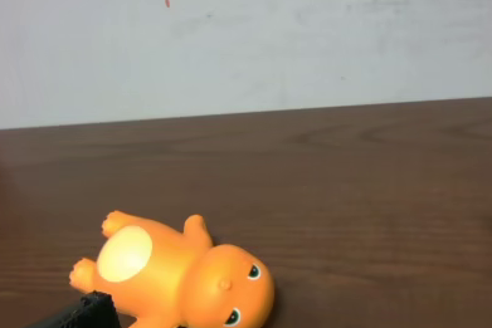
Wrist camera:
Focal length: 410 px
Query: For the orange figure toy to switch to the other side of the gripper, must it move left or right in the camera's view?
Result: right
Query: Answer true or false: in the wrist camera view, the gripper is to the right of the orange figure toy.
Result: true
